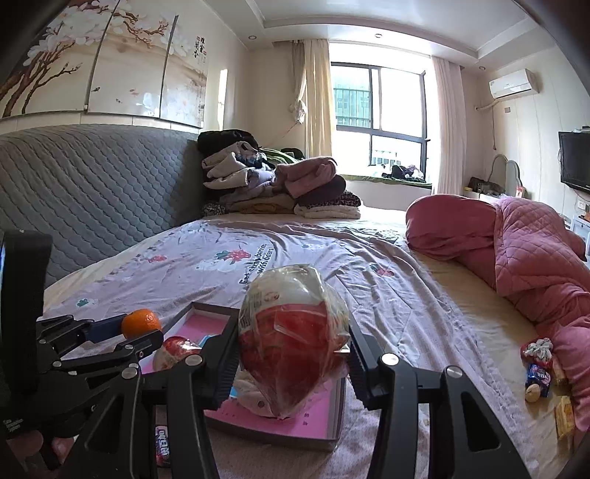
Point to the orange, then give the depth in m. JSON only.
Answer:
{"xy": [141, 322], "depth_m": 0.164}

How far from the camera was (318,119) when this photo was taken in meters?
2.286

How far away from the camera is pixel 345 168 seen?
3063 millimetres

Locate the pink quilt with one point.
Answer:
(517, 243)

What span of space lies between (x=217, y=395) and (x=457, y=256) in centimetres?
85.5

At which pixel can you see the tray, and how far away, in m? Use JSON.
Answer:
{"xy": [280, 427], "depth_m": 0.213}

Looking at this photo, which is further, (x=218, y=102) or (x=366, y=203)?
(x=366, y=203)

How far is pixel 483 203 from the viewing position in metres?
0.605

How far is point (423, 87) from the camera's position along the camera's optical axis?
2428 millimetres

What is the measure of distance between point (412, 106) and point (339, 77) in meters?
1.259

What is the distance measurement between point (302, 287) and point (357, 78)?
12.977 feet

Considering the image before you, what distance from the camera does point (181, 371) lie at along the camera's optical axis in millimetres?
63

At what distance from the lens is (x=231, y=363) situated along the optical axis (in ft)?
0.261

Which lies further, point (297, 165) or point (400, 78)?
point (400, 78)

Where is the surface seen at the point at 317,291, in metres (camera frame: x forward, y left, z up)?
(0.088, -0.010, -0.013)

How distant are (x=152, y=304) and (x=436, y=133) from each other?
3.409 meters

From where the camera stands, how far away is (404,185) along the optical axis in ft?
8.448

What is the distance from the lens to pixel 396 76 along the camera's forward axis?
2.479 metres

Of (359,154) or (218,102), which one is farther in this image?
(359,154)

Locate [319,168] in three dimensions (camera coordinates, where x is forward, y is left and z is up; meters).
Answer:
(1.206, -0.151, 0.504)
